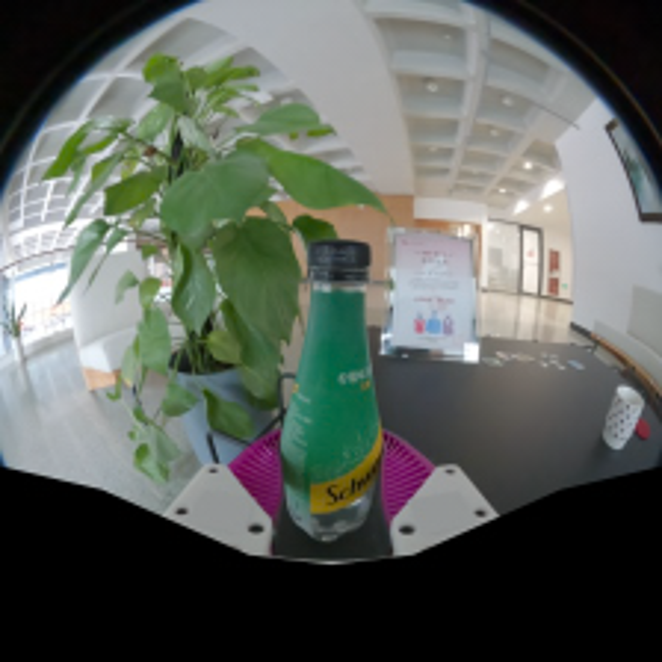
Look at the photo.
Using depth, how far is the spot at pixel (x=356, y=184) from the small sign card at pixel (x=432, y=297)? Write 'unknown' for anything that's not in the picture. Answer: Roughly 0.336m in a straight line.
is the black table at pixel (x=518, y=379) closer than 0.3m to the camera
Yes or no? Write 'unknown' for anything that's not in the picture. Answer: No
